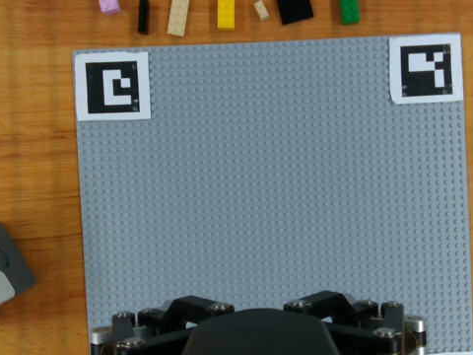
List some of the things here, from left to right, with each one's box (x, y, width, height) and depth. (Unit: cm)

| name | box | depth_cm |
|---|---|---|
| black and white marker | [75, 52, 76, 69] | 43.9 |
| black and white marker | [389, 34, 74, 70] | 44.2 |

